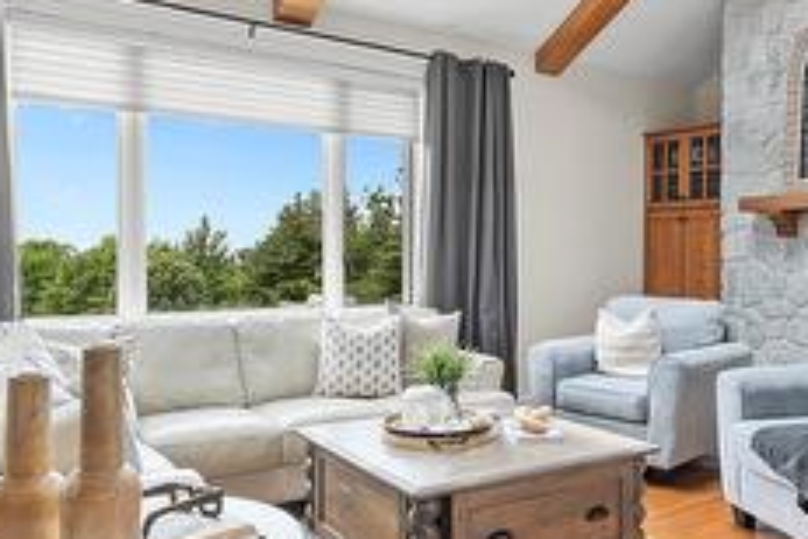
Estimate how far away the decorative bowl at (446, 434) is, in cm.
253.3
